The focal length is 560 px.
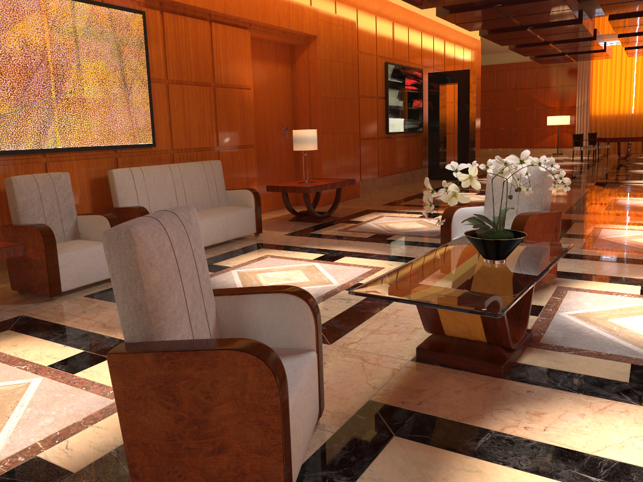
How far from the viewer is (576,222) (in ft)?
23.0

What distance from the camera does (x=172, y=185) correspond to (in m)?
6.08

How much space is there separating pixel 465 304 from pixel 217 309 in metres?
1.06

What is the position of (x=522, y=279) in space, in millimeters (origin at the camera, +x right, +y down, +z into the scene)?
(989, 300, 2742)

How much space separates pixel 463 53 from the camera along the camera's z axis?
1564cm

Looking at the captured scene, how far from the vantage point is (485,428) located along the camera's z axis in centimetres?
231

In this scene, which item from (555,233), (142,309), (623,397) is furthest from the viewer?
(555,233)

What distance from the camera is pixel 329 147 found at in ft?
30.6

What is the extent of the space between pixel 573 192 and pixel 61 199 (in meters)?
8.49

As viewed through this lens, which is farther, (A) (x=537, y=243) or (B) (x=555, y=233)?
(B) (x=555, y=233)

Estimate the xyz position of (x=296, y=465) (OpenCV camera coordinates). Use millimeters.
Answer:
(-84, 838, 1891)

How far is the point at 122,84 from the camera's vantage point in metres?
5.80

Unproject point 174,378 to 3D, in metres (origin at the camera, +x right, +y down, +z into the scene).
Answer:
(-0.46, 0.50, 1.74)

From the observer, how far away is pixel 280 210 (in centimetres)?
897

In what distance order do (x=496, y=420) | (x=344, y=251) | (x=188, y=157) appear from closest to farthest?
1. (x=496, y=420)
2. (x=344, y=251)
3. (x=188, y=157)

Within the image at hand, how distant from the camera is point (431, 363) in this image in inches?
117

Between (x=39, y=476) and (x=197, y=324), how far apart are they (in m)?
0.83

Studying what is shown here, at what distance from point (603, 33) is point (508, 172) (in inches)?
736

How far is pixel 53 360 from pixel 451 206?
3083 millimetres

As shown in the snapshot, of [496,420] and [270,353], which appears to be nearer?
[270,353]

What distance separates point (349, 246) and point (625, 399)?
3.71 m

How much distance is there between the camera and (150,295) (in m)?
1.85

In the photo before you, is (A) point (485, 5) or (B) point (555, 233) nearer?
(B) point (555, 233)
